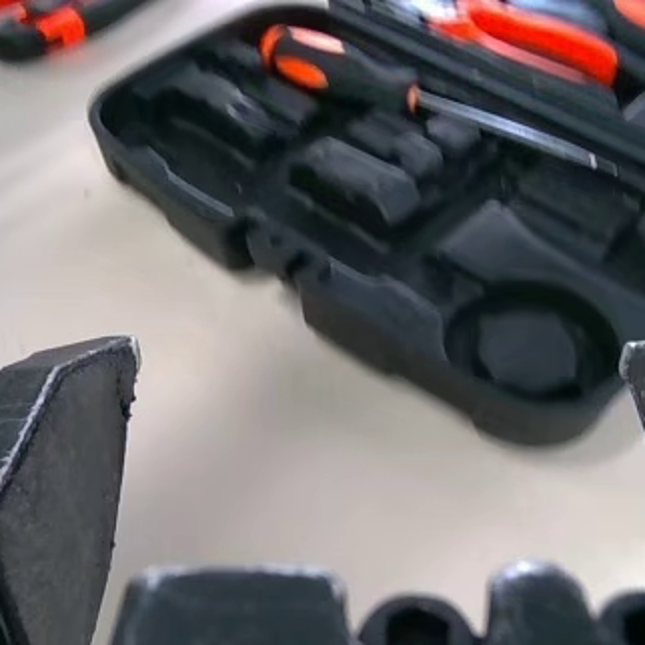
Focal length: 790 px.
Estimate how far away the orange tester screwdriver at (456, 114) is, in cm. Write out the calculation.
Real size ≈ 16.5 cm
Edge pixels: (261, 40), (598, 169)
Size in pixels = √((598 − 261)² + (169 − 40)²) = 361 px
Depth = focal length × real size ÷ size in pixels = 790 × 16.5 ÷ 361 = 36.1 cm
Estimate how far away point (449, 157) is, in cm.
31.9
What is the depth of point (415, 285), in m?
0.28
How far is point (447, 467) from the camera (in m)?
0.24
